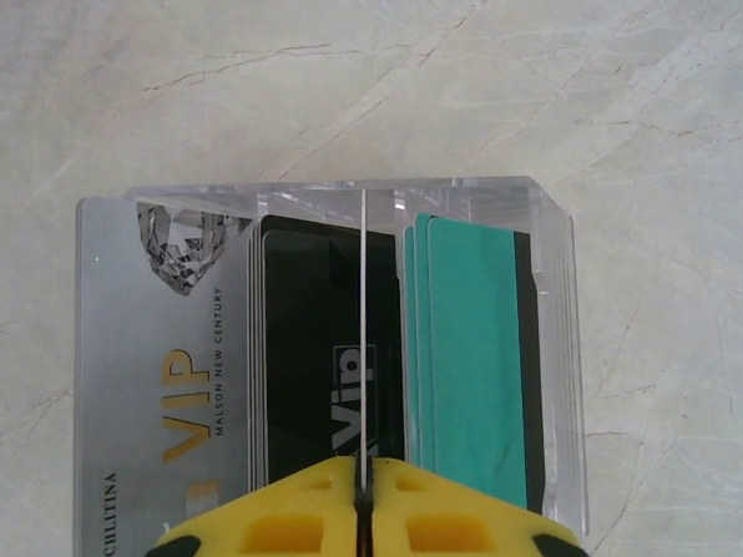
pixel of the black card: (307, 349)
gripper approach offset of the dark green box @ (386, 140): Not in frame
